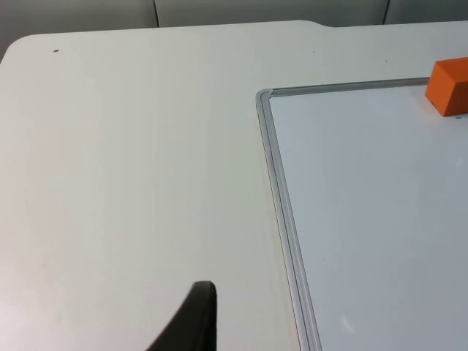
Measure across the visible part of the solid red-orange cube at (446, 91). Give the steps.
True size ≈ 6.7 cm
Edges: (446, 60), (446, 115)
Apparent size = 115 - 60 = 55 px
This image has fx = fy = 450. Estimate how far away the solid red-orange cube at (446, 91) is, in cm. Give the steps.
Depth = focal length * true size / apparent size = 450 * 6.7 / 55 = 54.8 cm
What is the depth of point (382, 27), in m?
0.724
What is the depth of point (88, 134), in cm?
56.7
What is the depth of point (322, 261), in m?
0.432
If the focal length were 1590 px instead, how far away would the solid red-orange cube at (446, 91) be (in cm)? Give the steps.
Depth = focal length * true size / apparent size = 1590 * 6.7 / 55 = 193.7 cm
